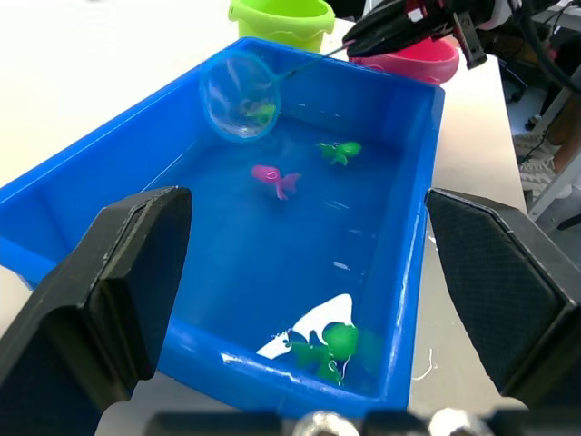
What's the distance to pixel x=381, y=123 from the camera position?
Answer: It's roughly 31.1 centimeters from the lens.
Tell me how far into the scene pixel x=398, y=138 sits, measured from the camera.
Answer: Maybe 31.4 centimeters.
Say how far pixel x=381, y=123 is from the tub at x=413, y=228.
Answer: About 16.5 centimeters.
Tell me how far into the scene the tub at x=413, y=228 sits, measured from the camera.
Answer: 17.3 centimeters or so.
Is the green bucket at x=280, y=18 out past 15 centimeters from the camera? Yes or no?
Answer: Yes
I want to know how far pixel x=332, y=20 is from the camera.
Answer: I'd estimate 34.0 centimeters.
